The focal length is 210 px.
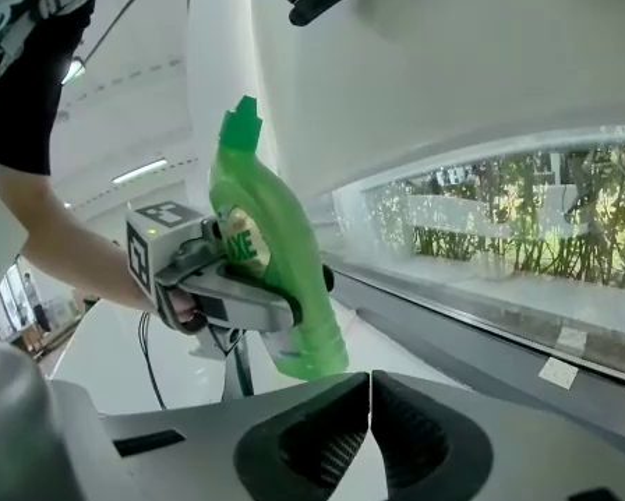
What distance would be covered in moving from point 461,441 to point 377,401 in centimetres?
5.4

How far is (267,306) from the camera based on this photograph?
14.1cm

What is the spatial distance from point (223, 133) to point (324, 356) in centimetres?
18.7

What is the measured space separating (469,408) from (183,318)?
0.724 feet

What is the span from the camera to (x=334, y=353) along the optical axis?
16.1cm

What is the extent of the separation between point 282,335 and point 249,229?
8.6 centimetres

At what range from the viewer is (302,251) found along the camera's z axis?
150mm

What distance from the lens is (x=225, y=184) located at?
0.494 ft

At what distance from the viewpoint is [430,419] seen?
52mm

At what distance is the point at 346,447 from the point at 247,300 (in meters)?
0.106

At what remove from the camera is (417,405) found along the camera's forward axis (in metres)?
0.062

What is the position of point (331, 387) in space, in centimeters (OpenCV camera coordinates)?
(0.6, 6.2, 8.5)

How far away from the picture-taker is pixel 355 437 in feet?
0.267

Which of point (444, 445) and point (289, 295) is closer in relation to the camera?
point (444, 445)

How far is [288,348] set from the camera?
0.552 ft

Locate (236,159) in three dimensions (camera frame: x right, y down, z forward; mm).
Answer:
(-57, -66, 152)

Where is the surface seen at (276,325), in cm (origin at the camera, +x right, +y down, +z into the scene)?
(-2.6, 5.1, 14.3)

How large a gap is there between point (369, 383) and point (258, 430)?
6.0 cm

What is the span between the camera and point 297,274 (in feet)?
0.492
